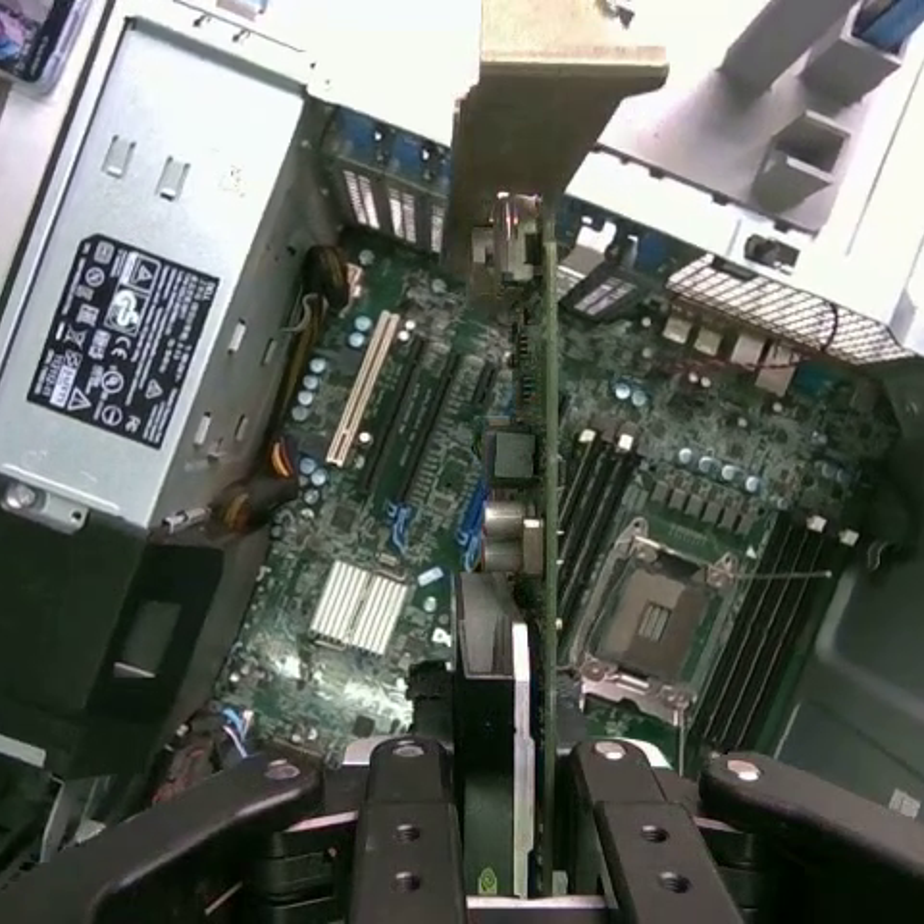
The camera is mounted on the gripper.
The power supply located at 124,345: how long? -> 16.3 centimeters
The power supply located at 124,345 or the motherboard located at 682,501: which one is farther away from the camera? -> the motherboard
